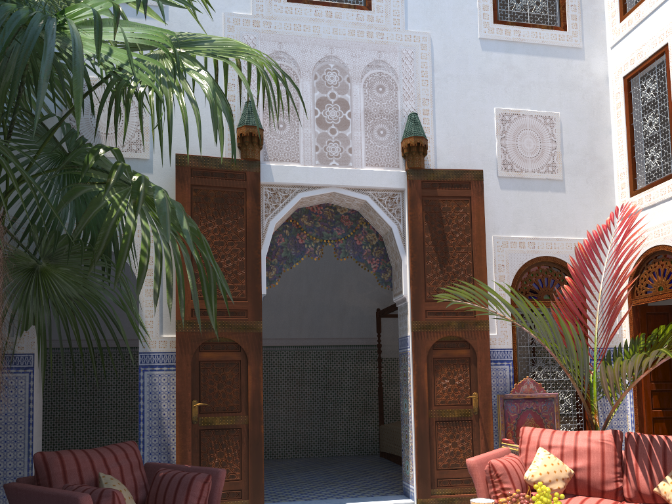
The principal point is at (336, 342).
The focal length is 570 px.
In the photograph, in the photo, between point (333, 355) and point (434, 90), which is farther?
point (333, 355)

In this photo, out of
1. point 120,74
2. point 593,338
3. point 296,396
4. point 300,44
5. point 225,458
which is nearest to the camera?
point 120,74

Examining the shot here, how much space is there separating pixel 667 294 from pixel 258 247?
2924mm

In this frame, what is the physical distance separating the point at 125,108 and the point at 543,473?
267 centimetres

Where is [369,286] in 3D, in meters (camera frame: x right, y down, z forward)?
(0.41, -0.69, 7.07)

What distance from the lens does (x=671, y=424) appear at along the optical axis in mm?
4396

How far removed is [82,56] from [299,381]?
16.9 ft

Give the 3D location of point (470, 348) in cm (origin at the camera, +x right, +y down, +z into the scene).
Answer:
(98, 4, 420)

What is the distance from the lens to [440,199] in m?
4.25

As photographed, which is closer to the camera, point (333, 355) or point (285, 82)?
point (285, 82)

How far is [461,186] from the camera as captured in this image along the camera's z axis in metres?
4.28

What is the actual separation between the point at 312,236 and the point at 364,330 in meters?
2.74

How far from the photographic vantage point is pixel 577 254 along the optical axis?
3730mm

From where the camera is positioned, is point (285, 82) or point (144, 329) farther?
point (144, 329)

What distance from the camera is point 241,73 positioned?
2722mm

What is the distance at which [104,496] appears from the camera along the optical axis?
91.7 inches

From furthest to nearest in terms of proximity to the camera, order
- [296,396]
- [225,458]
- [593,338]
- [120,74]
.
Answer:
[296,396] > [593,338] > [225,458] > [120,74]

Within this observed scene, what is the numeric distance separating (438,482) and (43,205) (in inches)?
127

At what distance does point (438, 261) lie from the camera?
4.21 meters

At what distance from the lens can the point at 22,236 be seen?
3.69 m

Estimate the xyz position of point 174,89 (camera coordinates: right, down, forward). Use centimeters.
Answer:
(-72, -114, 258)

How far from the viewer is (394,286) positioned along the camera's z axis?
448cm

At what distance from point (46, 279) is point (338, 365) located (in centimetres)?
389
